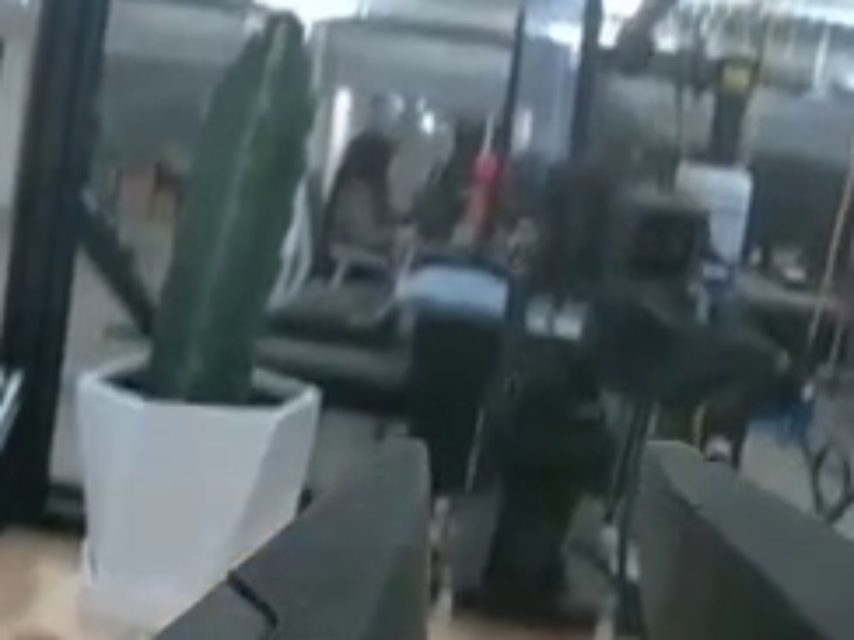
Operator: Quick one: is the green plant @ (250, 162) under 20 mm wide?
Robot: No.
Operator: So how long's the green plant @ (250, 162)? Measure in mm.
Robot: 231 mm.
